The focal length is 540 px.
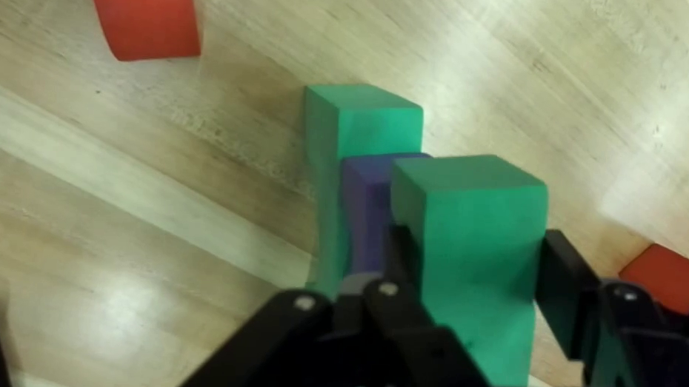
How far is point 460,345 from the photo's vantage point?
9.6 cm

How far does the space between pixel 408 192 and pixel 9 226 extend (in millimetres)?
219

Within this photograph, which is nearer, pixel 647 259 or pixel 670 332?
pixel 670 332

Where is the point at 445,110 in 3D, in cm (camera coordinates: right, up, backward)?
(5.8, 4.8, -31.0)

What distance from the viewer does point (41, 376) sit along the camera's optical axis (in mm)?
306

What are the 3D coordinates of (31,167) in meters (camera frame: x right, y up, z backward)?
(-0.150, 0.012, -0.272)

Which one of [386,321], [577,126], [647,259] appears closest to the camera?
[386,321]

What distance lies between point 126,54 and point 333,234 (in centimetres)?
12.2

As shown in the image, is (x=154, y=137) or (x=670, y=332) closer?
(x=670, y=332)

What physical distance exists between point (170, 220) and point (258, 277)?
5.9 centimetres

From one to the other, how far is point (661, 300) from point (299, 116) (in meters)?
0.262

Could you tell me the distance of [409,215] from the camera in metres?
0.158

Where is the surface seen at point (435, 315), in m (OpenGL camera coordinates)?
(0.026, -0.035, -0.152)

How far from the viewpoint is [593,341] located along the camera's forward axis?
125 mm

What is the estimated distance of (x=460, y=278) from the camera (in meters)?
0.151

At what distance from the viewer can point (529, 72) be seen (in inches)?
12.39

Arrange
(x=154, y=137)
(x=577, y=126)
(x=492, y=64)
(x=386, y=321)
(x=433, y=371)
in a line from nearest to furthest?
(x=433, y=371) → (x=386, y=321) → (x=154, y=137) → (x=492, y=64) → (x=577, y=126)

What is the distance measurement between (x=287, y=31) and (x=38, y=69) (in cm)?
11.5

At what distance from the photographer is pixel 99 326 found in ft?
0.997

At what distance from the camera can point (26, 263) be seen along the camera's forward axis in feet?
0.935

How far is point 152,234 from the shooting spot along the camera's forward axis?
11.60 inches

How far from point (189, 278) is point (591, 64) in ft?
0.876

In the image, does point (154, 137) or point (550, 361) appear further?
point (550, 361)
